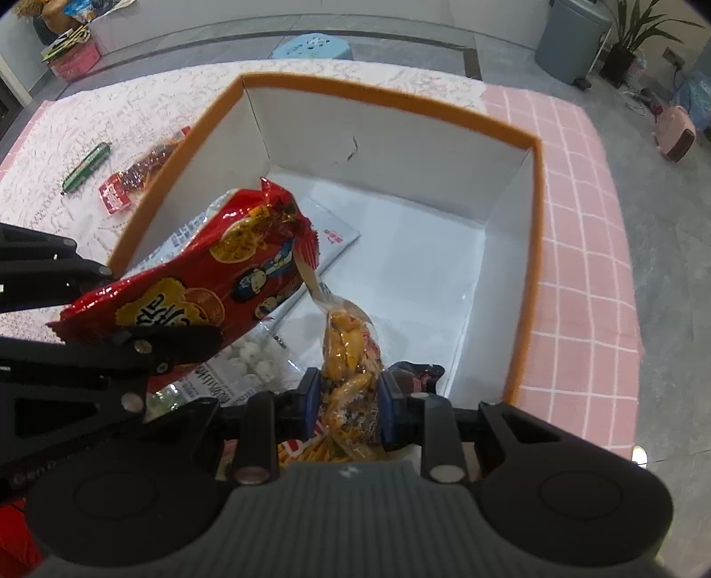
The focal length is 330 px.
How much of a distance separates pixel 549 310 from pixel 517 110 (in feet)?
0.748

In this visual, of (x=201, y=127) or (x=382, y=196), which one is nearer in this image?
(x=201, y=127)

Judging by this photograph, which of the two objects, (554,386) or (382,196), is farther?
(382,196)

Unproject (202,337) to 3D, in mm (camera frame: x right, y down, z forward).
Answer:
(-54, 13, 112)

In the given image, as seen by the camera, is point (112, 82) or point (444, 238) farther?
point (112, 82)

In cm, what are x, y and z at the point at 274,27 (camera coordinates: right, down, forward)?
(-34.8, -121.2, 108.3)

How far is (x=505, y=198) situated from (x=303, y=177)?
152mm

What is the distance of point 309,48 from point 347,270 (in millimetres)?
876

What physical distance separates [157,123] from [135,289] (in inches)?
13.30

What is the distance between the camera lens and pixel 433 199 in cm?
23.8

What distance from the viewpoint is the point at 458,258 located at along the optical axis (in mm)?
223

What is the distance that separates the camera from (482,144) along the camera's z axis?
0.189 meters

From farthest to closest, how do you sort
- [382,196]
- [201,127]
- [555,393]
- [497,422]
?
[382,196], [555,393], [201,127], [497,422]

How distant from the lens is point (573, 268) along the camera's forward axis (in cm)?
22.7

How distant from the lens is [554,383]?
199 millimetres

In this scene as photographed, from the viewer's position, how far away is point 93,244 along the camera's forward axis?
0.257 m

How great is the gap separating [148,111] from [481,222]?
40.8 cm

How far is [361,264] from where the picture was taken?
0.732ft

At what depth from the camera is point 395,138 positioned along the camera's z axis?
8.32 inches

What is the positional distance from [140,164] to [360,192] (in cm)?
24.5

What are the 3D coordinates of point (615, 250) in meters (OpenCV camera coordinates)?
(0.237, -0.047, 0.232)

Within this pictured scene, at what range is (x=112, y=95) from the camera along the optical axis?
1.122 ft

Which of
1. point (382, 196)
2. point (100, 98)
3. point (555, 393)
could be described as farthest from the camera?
point (100, 98)
